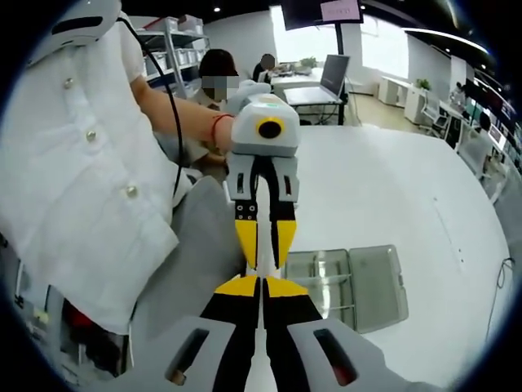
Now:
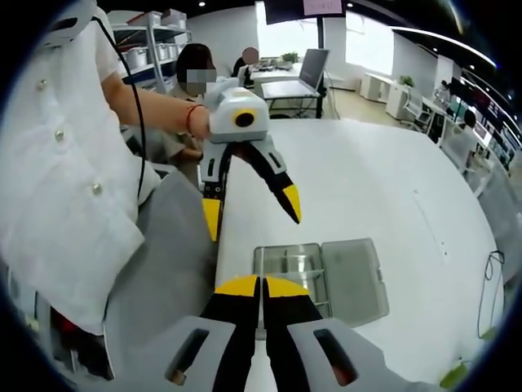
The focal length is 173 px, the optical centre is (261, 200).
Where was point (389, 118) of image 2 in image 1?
[407, 122]
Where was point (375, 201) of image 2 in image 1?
[397, 208]
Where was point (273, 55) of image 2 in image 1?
[292, 60]
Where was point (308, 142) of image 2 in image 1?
[333, 149]
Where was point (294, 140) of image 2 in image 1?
[319, 147]
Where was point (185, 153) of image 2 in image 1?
[209, 158]
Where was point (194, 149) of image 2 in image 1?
[218, 154]
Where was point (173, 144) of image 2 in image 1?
[196, 149]
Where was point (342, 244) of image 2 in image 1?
[368, 250]
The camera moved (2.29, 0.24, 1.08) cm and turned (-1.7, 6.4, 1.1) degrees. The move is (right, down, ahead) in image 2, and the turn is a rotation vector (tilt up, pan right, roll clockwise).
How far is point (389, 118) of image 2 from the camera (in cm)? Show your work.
Same point in image 1: (407, 122)
Lens distortion: too large to triangulate
Depth by eye ≈ 254.3 cm
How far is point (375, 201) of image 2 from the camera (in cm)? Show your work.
Same point in image 1: (397, 208)
Lens distortion: too large to triangulate
Depth by eye ≈ 38.9 cm
